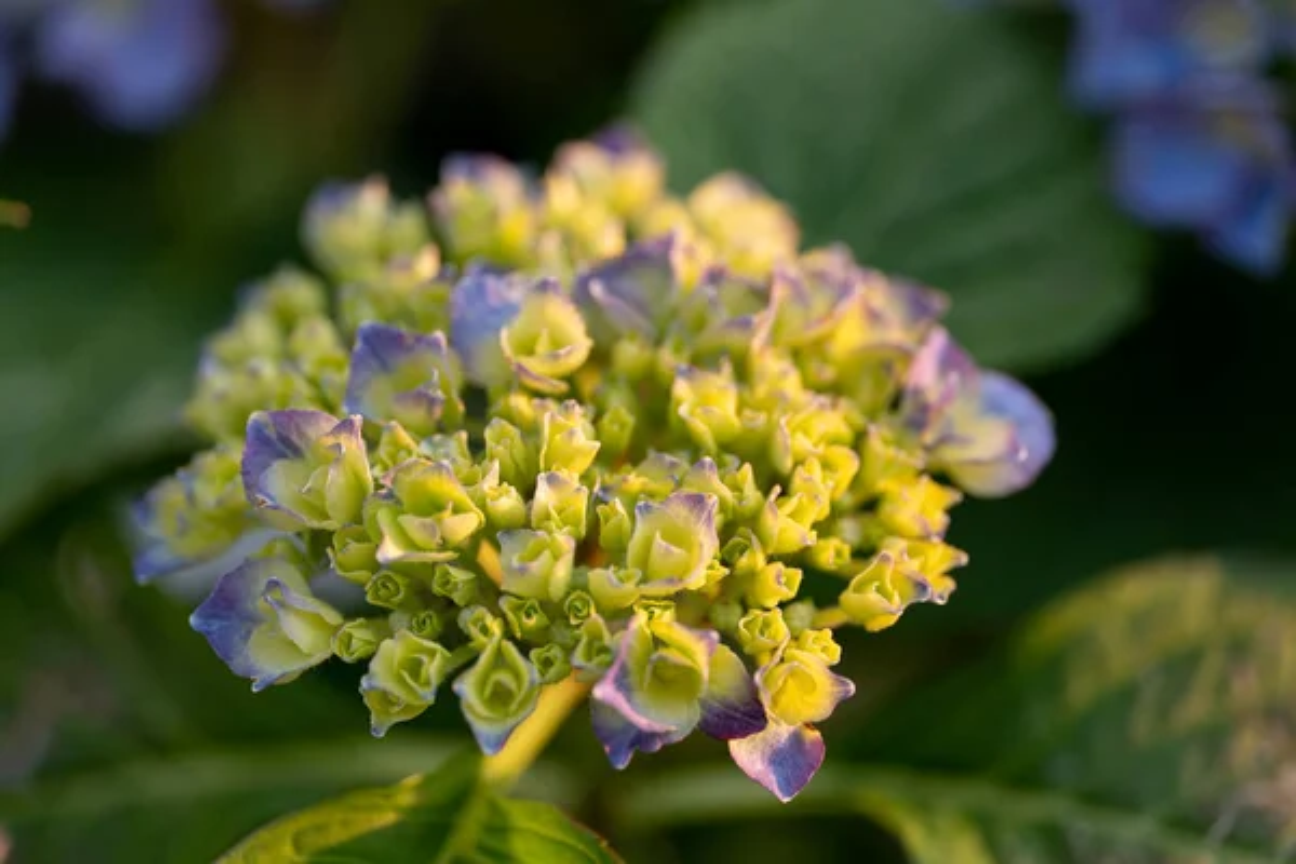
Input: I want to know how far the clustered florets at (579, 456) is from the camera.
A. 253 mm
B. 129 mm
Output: A
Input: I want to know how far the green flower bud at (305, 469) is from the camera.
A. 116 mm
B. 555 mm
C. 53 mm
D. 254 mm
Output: D
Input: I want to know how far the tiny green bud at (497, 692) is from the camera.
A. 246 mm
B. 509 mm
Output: A
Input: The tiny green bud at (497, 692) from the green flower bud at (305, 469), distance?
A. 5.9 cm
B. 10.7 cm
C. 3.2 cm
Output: C
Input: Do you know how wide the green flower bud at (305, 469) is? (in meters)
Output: 0.014 m
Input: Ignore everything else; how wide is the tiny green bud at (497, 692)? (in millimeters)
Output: 8 mm
